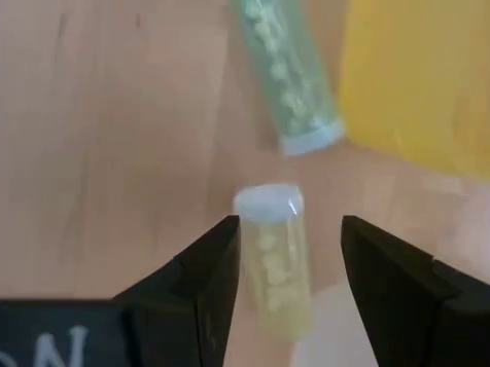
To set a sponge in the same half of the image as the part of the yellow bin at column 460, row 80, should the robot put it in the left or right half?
Right.

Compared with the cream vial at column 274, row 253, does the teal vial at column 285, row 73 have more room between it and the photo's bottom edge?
Yes.

